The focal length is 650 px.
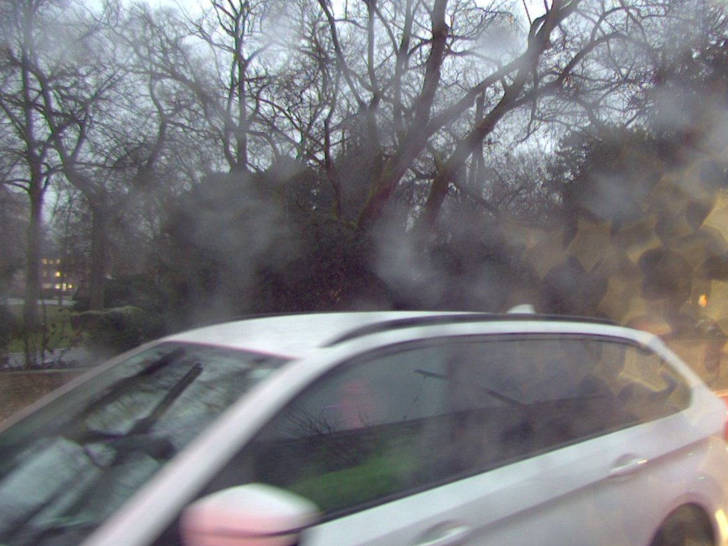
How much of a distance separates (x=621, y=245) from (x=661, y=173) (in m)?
2.61

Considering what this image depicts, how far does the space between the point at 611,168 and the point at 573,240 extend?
186 cm

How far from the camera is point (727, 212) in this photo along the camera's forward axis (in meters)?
19.7

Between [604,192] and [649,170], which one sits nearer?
[604,192]

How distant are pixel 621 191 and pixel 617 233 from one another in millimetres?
1062

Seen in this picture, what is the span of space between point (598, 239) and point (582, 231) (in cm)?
184

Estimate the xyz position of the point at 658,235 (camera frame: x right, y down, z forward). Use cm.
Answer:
(666, -83, 1419)

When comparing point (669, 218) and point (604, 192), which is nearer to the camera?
point (604, 192)

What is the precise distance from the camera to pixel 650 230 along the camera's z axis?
14189 mm

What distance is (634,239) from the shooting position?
46.0ft

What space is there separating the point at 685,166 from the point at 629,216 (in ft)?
6.24

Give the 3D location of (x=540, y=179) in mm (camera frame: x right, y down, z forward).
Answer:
(6371, -3213, 23009)

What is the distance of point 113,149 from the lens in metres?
20.2

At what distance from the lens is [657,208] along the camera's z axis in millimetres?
15273

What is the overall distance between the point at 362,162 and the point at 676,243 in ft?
25.5

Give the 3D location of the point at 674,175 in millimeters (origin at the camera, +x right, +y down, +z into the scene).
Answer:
(7645, -2295, 15496)

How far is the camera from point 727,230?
57.1 ft

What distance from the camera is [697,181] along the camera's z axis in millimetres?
14814

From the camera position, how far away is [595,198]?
15277mm

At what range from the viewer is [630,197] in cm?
1423
